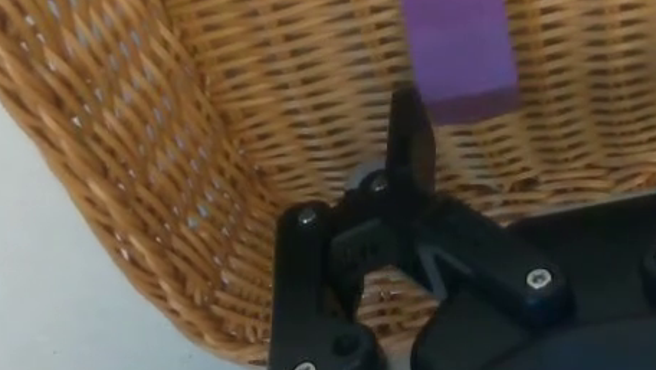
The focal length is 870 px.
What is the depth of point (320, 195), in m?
0.325
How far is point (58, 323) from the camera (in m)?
0.401
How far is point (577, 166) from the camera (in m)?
0.318
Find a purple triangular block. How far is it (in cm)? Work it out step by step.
Location: (458, 36)
Endpoints: (408, 46), (509, 27)
Size in the image = sqrt((509 - 408)**2 + (46 - 27)**2) = 103 px
Real size ~ 3.1 cm
Depth = focal length * real size / size in the image = 870 * 3.1 / 103 = 26.2 cm
